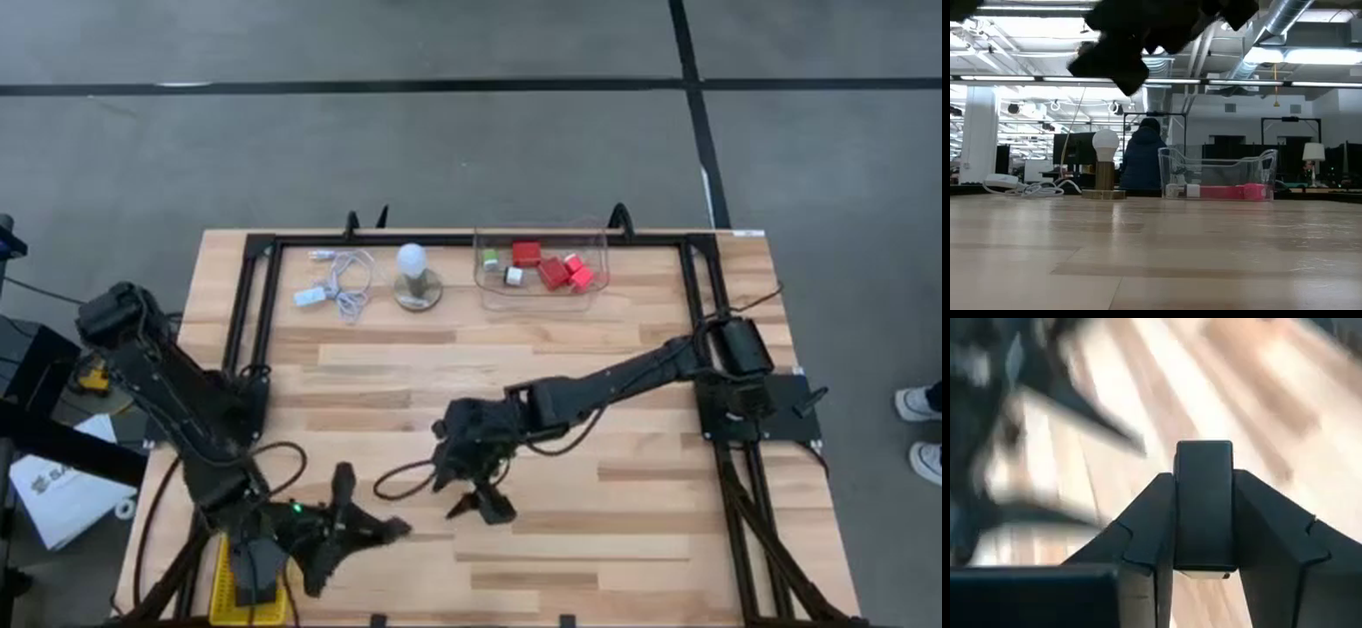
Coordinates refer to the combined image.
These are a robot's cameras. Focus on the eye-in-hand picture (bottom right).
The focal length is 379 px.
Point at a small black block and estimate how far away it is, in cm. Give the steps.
Position in the image: (1202, 473)
Endpoints: (1205, 441), (1205, 577)
Size in the image = 577 - 441 = 136 px
True size ~ 3.4 cm
Depth = focal length * true size / size in the image = 379 * 3.4 / 136 = 9.5 cm
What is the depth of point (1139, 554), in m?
0.061
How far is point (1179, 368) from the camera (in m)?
0.462
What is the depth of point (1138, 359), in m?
0.528
